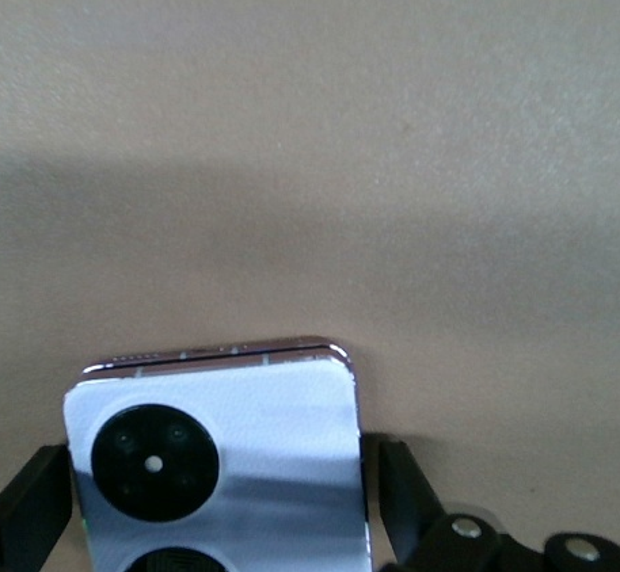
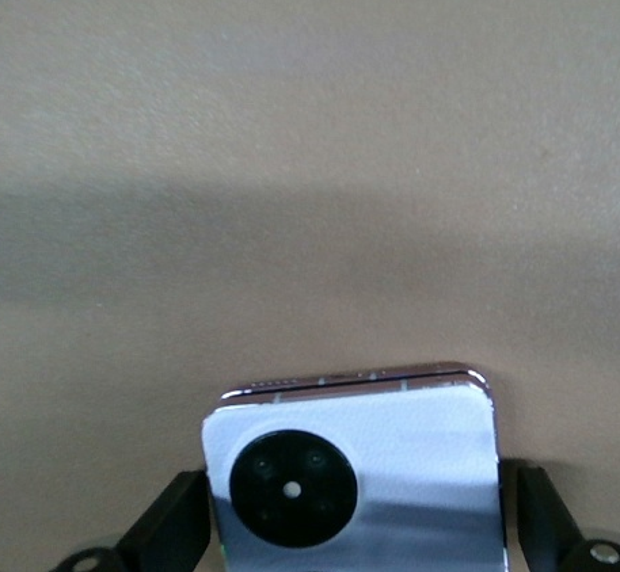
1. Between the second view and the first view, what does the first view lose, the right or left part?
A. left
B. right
A.
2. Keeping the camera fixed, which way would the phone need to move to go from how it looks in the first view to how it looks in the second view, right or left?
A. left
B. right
B.
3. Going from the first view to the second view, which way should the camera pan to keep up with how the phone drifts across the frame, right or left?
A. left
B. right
B.
